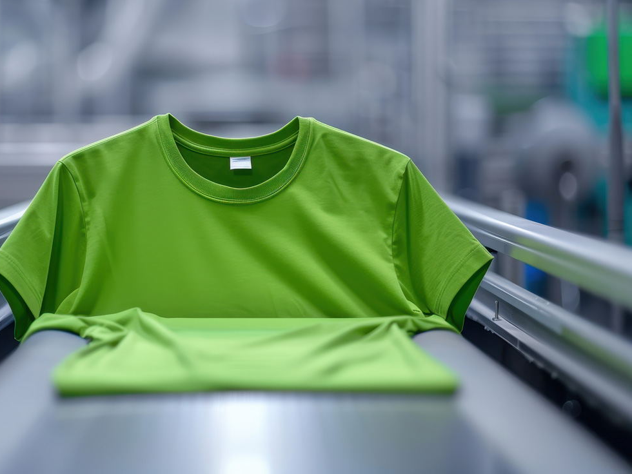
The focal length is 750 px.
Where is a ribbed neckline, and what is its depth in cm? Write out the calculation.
Pixel: (233, 149)
Opposite edges: (164, 154), (304, 160)
Size in the image = √((304 − 164)² + (160 − 154)²) = 140 px
Actual size ≈ 18.3 cm
Depth = focal length × actual size / size in the image = 750 × 18.3 / 140 = 98.0 cm
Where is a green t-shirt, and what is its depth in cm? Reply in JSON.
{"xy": [235, 253], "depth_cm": 95.9}
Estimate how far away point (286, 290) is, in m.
0.954
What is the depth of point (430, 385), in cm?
73.7
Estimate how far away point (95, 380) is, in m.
0.741
